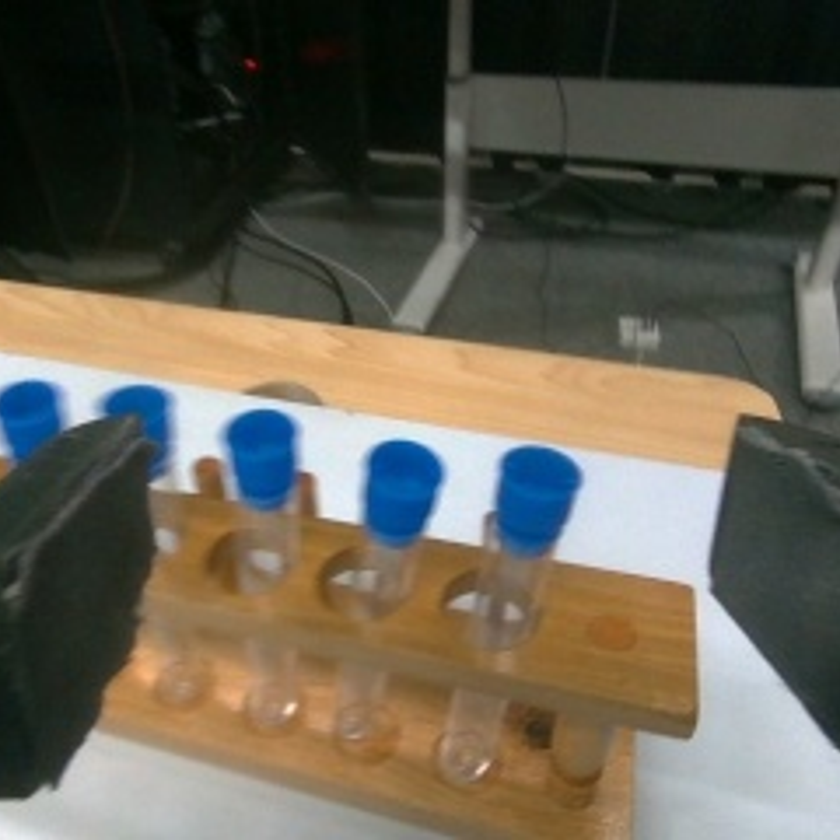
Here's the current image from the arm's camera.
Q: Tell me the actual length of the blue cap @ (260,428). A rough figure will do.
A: Roughly 2 cm at its longest.
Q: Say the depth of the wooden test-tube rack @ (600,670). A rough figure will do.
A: It's about 16 cm away.
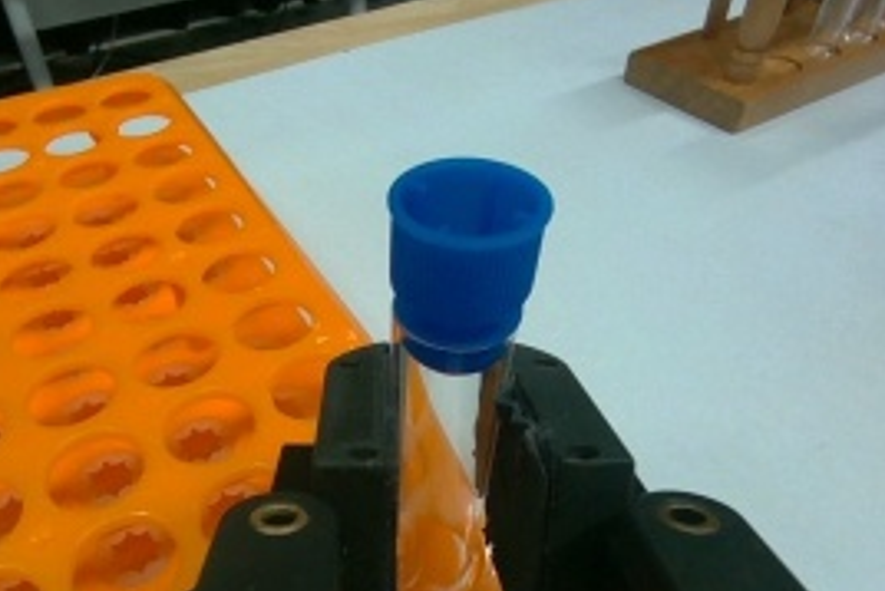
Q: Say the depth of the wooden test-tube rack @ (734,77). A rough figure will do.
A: It's about 32 cm away.
